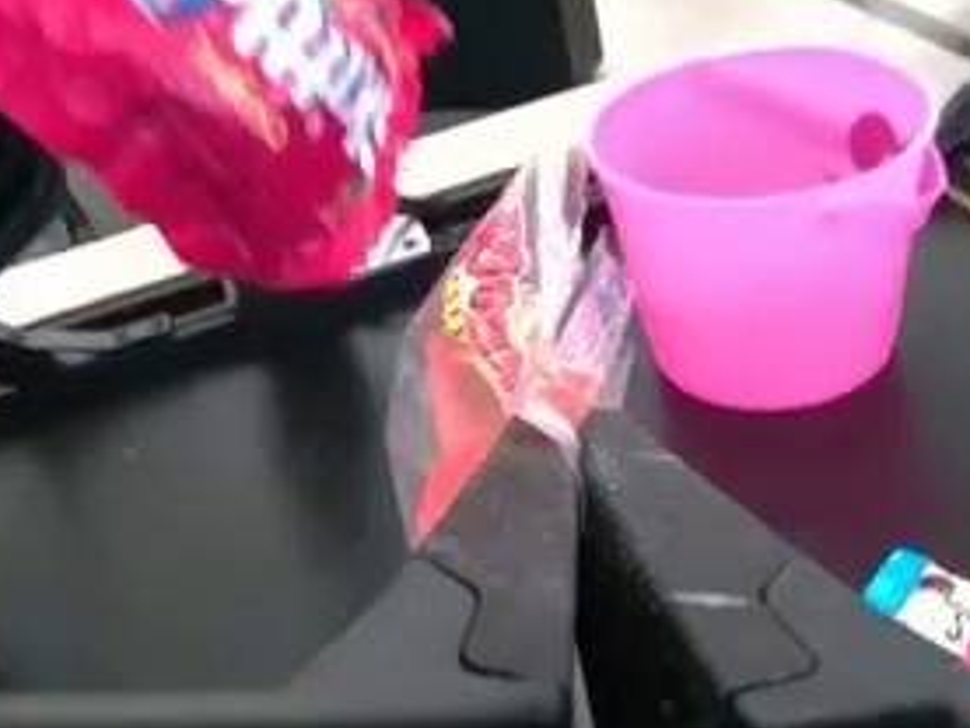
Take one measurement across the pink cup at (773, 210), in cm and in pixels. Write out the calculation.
Actual size ≈ 17.0 cm
Opposite edges: (748, 55), (806, 404)
Apparent size = √((806 - 748)² + (404 - 55)²) = 354 px
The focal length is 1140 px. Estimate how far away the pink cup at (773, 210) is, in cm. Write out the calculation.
Depth = focal length · actual size / apparent size = 1140 · 17.0 / 354 = 54.7 cm
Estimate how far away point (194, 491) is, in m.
0.543
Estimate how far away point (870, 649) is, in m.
0.063
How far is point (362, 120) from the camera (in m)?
0.159
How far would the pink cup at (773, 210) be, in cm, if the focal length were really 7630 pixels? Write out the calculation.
Depth = focal length · actual size / apparent size = 7630 · 17.0 / 354 = 366.4 cm
